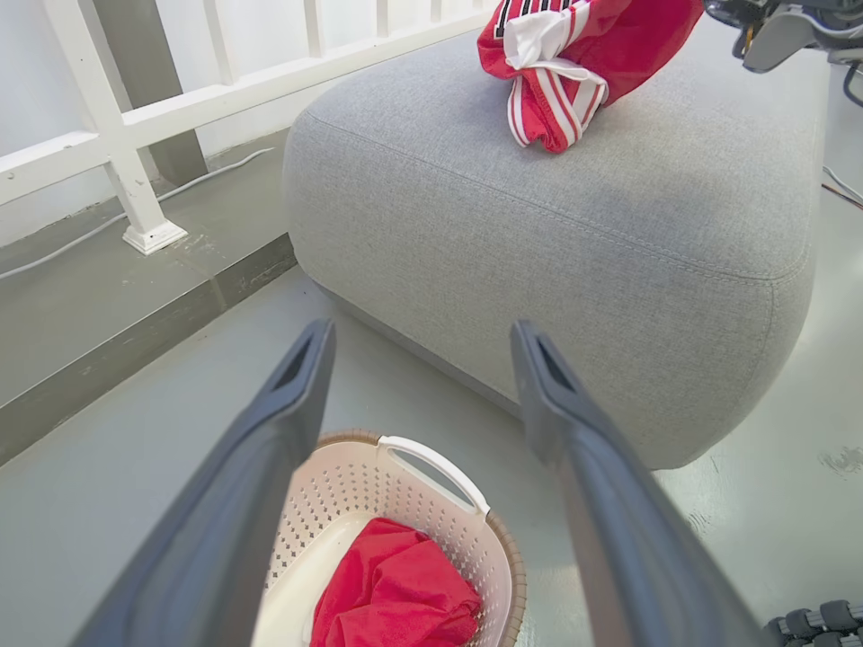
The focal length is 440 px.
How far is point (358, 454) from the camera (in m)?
0.408
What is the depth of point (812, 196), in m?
0.394
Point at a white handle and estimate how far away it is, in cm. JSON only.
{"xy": [398, 443], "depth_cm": 38.0}
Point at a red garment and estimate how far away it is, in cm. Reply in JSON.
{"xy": [398, 600], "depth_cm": 36.9}
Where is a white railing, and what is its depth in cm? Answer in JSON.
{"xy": [39, 172], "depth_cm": 52.3}
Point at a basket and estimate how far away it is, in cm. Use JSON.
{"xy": [355, 483], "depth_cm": 44.3}
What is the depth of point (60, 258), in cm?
66.6
